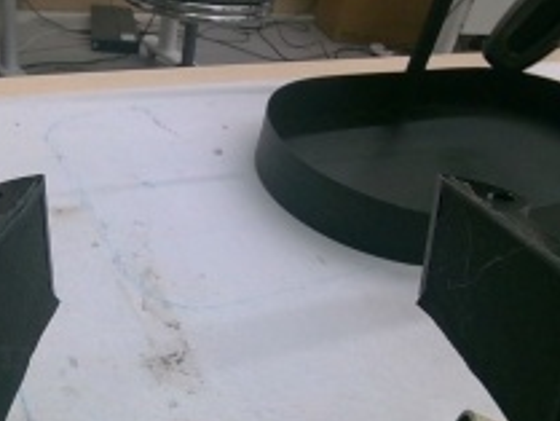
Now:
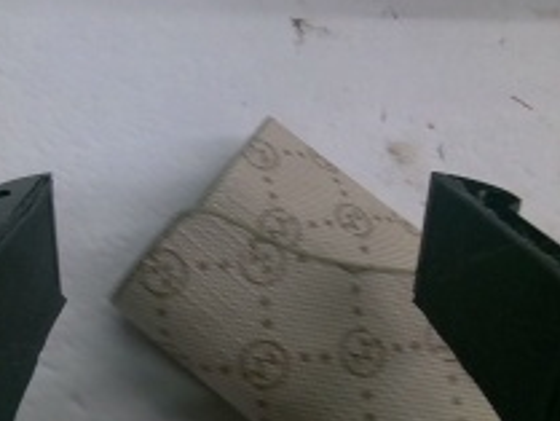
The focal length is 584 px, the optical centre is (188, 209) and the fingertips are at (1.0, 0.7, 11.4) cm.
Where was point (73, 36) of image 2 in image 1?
[304, 371]
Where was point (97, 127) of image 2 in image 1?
out of view
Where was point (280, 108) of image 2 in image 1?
[463, 395]
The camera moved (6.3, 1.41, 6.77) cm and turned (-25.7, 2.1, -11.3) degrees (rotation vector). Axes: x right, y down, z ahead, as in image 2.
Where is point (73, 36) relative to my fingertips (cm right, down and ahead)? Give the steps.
In image 1: (304, 371)
Lens distortion: small
Without the rotation = (304, 371) rotated by (25.7, -2.1, 11.3) degrees = (272, 122)
Disparity in x = 272 - 73 = 199 px
Pixels from centre = 272 - 188 = 84 px
Depth = (focal length · move right - pixels from centre · move ahead) / disparity = (584 · 6.3 - 84 · 6.77) / 199 = (3679.2 - 568.68) / 199 = 3110.52 / 199 = 15.6 cm
Right of the camera = (x - centre x) · depth / focal length = (73 - 188) · 15.6 / 584 = -3.1 cm
Down from the camera = (y - centre y) · depth / focal length = (36 - 209) · 15.6 / 584 = -4.6 cm
From the fingertips = (right, down, depth) - fingertips = (-3.1, -4.6, 15.6) - (1.0, 0.7, 11.4) = (-4.1, -5.3, 4.2) cm
Would closing now pinch that exact spot? no
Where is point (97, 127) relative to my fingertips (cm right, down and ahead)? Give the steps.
In image 1: out of view, so can't triangulate
Depth by eye ≈ 14.6 cm
Right of the camera = (x - centre x) · depth / focal length = (97 - 188) · 14.6 / 584 = -2.3 cm
Down from the camera = (y - centre y) · depth / focal length = (127 - 209) · 14.6 / 584 = -2.1 cm
From the fingertips = (right, down, depth) - fingertips = (-2.3, -2.1, 14.6) - (1.0, 0.7, 11.4) = (-3.3, -2.8, 3.2) cm
Would closing now pinch that exact spot? no
